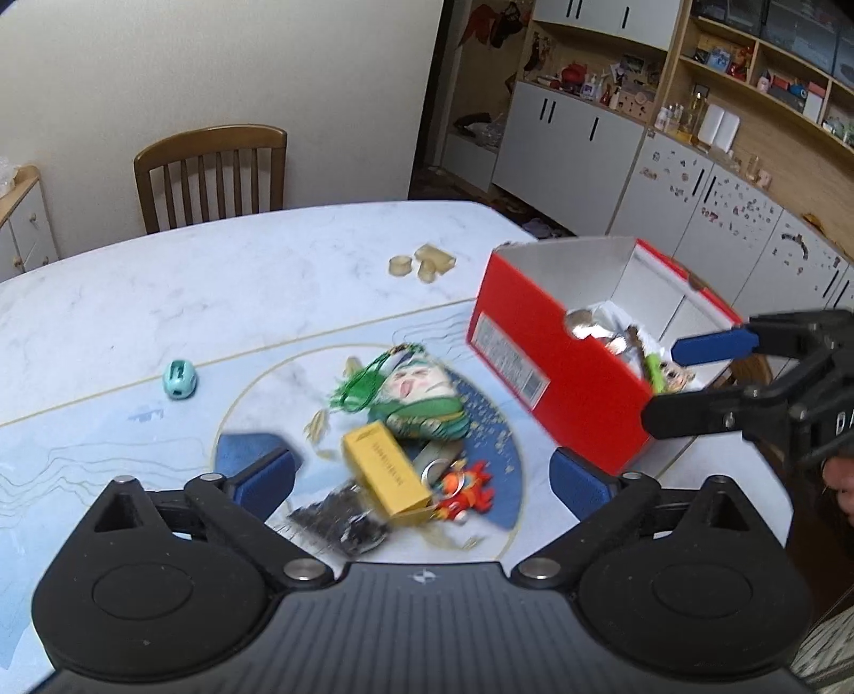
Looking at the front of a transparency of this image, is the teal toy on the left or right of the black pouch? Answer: left
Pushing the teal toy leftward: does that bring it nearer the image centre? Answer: no
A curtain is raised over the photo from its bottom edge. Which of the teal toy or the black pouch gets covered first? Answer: the black pouch
